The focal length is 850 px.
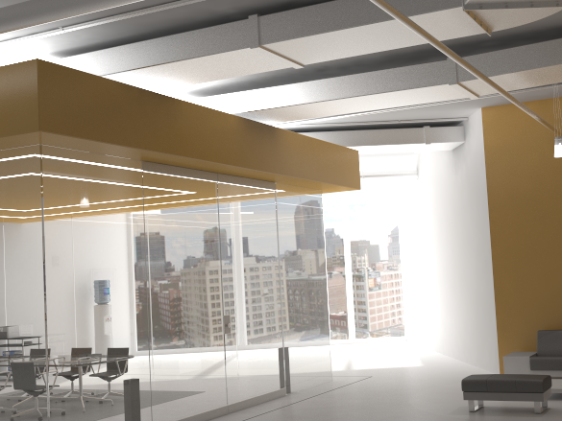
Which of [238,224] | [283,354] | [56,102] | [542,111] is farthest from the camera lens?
[542,111]

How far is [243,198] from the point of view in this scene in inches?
487

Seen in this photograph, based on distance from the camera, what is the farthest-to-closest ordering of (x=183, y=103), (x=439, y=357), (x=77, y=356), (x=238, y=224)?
(x=439, y=357) > (x=238, y=224) > (x=183, y=103) > (x=77, y=356)

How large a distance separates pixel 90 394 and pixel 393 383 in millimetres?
6166

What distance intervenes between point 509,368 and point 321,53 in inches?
258

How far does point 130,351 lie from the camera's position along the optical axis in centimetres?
973

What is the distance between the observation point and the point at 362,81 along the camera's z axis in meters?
10.7

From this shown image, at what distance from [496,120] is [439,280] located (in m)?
4.86

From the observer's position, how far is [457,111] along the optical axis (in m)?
14.7

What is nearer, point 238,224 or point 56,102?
point 56,102

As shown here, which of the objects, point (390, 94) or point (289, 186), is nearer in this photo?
point (390, 94)

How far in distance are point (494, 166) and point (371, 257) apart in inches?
327

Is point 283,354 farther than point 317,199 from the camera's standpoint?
No

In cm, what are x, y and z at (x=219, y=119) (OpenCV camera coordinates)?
(-79, -117, 1096)

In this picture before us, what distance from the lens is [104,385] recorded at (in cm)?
928

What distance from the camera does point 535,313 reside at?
1386cm

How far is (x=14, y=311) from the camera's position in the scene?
876 cm

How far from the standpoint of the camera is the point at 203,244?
11303 millimetres

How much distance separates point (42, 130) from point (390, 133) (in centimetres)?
860

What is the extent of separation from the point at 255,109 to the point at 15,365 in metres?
4.65

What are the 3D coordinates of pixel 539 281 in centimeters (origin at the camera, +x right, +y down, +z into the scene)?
(421, 116, 1386)

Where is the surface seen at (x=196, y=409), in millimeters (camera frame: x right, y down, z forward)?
(-1077, 2546, 10848)

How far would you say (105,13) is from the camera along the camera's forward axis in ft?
27.8
